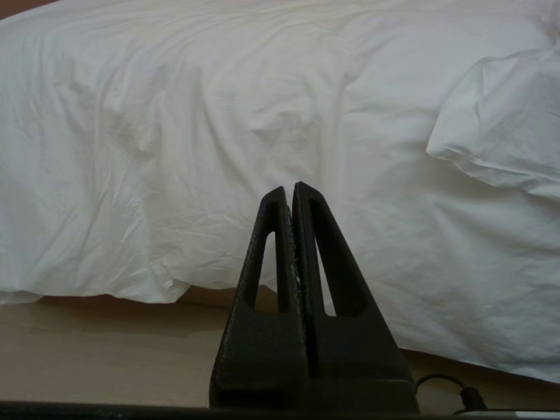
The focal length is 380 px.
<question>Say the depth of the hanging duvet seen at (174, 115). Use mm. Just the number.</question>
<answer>524</answer>
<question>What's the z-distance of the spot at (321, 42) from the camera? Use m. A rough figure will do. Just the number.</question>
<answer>0.54</answer>
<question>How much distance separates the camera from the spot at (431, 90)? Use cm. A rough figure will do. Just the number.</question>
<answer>50</answer>
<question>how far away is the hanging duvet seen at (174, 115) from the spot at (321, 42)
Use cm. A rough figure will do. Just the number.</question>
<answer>23</answer>
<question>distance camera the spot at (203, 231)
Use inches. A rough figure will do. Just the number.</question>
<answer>21</answer>
